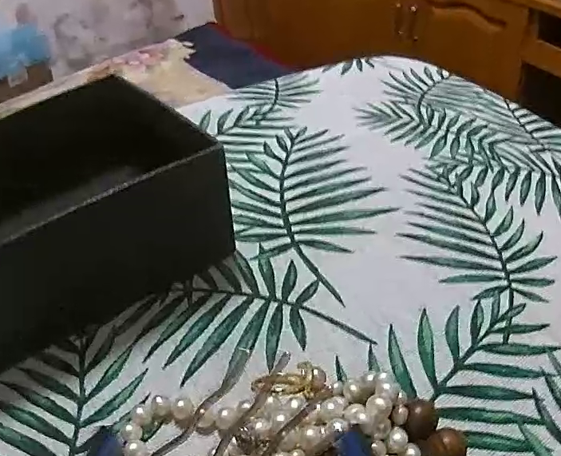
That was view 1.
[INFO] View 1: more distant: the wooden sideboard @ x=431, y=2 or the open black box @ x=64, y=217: wooden sideboard
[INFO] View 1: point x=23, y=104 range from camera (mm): 1155
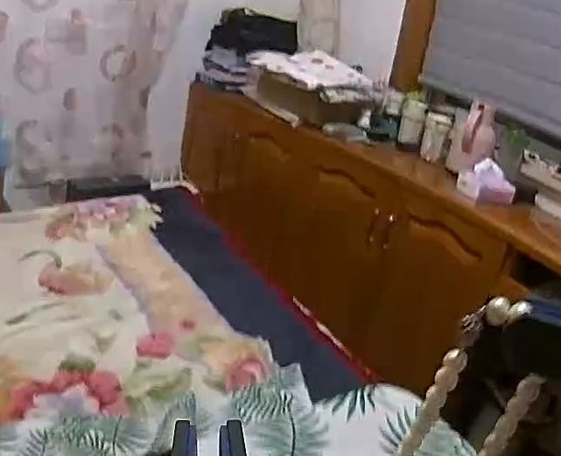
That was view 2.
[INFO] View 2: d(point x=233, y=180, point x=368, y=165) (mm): 682
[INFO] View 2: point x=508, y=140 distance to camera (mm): 1589
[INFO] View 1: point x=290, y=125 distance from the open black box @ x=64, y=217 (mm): 193
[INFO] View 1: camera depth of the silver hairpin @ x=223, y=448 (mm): 141
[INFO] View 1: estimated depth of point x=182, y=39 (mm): 1413
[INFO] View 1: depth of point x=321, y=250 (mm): 224
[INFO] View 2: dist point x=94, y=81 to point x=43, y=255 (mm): 1067
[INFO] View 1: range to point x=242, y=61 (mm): 1213
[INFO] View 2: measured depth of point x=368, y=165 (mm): 1606
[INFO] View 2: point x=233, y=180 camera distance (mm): 2121
